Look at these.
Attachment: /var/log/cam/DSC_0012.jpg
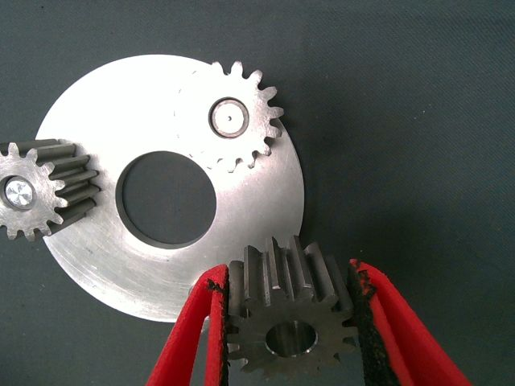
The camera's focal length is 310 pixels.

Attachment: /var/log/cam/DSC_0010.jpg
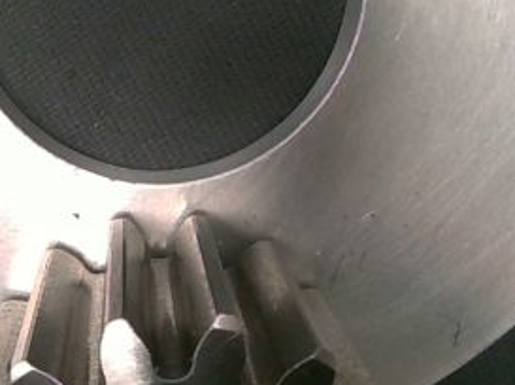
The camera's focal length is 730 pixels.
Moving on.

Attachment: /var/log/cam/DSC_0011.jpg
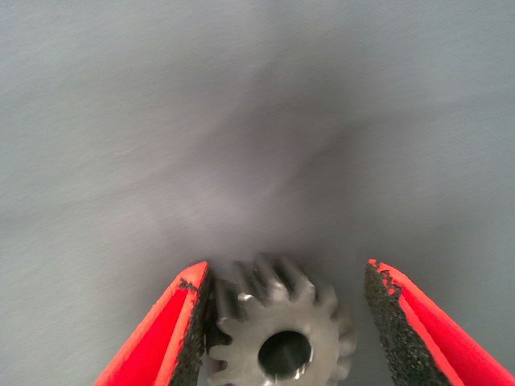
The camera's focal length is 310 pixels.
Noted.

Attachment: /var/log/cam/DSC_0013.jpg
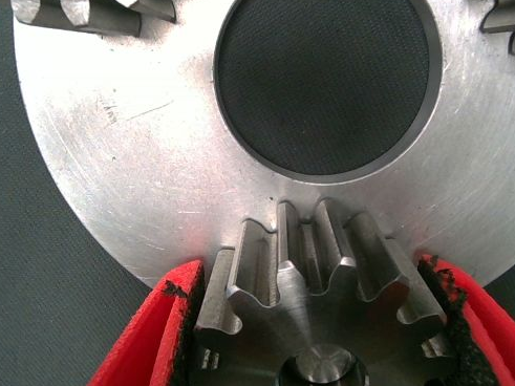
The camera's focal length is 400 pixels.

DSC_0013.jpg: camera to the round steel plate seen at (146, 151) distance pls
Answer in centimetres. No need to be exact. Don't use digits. nine centimetres
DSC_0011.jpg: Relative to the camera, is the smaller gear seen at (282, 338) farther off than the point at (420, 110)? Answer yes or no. no
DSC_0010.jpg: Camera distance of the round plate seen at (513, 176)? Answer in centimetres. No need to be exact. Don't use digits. ten centimetres
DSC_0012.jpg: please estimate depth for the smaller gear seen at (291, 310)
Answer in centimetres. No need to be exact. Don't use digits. eight centimetres
